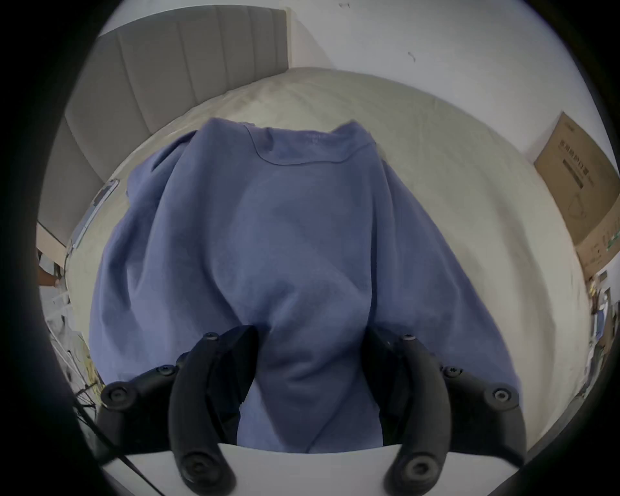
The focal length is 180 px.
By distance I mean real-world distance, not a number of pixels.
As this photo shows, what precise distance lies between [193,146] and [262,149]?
86 millimetres

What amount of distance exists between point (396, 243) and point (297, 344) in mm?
125

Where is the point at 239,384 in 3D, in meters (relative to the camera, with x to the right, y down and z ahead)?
(-0.044, 0.083, 0.086)

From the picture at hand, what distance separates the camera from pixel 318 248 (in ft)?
0.50

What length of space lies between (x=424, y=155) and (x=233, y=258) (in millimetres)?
277

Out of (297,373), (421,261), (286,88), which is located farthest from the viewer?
(286,88)

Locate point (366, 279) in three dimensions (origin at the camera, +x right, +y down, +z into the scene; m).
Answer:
(0.046, 0.026, 0.145)

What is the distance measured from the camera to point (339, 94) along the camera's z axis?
0.33 meters

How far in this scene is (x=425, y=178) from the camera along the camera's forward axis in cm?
18.3

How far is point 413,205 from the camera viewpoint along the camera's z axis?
18.1 cm

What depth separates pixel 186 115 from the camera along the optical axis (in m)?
0.31

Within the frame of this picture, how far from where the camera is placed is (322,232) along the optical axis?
0.16 m

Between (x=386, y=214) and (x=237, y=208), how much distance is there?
0.15 meters

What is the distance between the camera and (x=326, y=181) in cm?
18.6

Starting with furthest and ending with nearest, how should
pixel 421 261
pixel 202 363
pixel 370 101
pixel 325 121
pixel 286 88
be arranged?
pixel 286 88, pixel 370 101, pixel 325 121, pixel 421 261, pixel 202 363

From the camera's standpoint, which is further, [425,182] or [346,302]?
[425,182]

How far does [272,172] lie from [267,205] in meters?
0.05

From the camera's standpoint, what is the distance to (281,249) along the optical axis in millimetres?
148

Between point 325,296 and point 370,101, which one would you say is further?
point 370,101

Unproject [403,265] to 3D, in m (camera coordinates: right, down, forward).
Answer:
(0.086, 0.016, 0.155)

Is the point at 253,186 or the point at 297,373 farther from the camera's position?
the point at 253,186

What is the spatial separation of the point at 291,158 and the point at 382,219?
12.7cm

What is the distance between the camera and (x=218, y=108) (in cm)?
29.9
